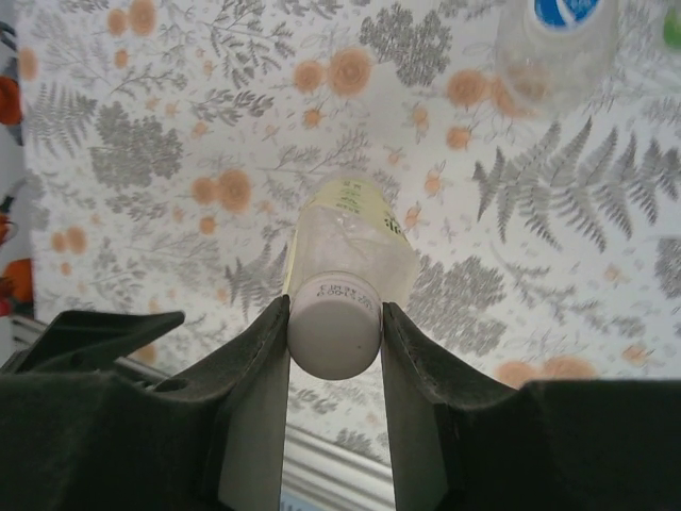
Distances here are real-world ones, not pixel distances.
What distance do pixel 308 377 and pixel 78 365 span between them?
0.26 metres

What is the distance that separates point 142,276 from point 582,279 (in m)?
0.49

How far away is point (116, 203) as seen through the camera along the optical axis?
53.1cm

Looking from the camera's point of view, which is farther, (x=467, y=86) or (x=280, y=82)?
(x=280, y=82)

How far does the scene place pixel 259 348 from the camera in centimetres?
9.6

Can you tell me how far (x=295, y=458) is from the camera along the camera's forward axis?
19.12 inches

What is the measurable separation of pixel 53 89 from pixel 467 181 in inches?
21.27

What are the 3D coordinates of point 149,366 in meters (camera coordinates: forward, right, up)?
(0.561, -0.260, -0.152)

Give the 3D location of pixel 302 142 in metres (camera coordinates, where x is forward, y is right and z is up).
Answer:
(0.409, -0.039, 0.109)

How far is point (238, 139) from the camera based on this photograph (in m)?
0.44

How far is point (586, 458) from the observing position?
0.03 metres

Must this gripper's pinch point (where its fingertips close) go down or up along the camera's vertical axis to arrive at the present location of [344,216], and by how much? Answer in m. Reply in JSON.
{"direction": "up", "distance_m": 0.034}

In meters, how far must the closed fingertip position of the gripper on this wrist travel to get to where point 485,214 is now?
0.24

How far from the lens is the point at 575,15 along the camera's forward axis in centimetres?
17.1

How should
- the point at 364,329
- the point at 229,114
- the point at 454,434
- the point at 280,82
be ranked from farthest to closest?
the point at 229,114 → the point at 280,82 → the point at 364,329 → the point at 454,434

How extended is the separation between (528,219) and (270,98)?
0.27 metres

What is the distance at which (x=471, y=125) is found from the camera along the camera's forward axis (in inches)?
13.53

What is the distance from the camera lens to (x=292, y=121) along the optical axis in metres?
0.41

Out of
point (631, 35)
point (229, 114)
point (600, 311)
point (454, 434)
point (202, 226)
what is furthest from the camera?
point (202, 226)

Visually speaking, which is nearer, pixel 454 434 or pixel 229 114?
pixel 454 434

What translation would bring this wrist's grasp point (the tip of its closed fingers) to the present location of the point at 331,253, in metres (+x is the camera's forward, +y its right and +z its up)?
(0.012, -0.003, 0.019)

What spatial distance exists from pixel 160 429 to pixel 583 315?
0.36m

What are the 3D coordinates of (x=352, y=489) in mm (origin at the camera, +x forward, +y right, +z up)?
(460, 11, -260)

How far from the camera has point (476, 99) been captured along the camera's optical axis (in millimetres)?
339

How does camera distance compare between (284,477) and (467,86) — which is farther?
(284,477)

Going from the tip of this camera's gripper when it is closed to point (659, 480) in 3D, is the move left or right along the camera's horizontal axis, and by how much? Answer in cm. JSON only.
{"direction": "right", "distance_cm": 2.4}

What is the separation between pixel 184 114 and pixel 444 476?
0.48 metres
